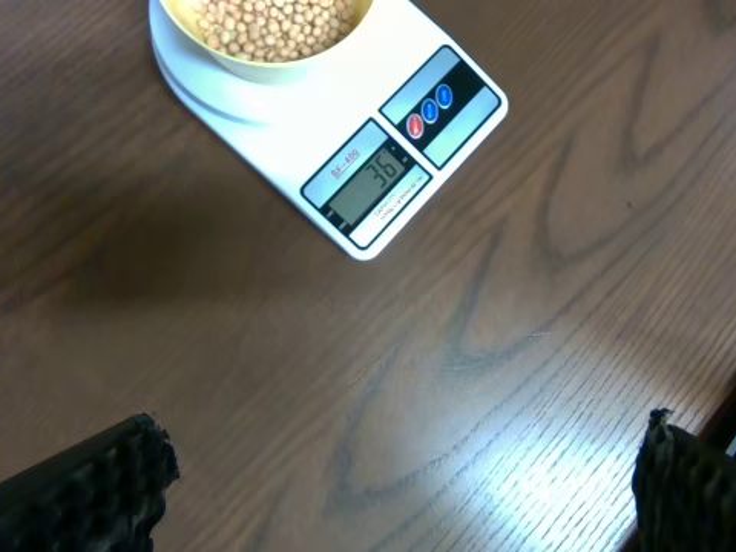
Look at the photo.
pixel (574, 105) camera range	348 mm
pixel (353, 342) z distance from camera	322 mm
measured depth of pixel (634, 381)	325 mm
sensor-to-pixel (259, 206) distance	331 mm
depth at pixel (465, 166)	339 mm
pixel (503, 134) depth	343 mm
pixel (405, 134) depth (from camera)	320 mm
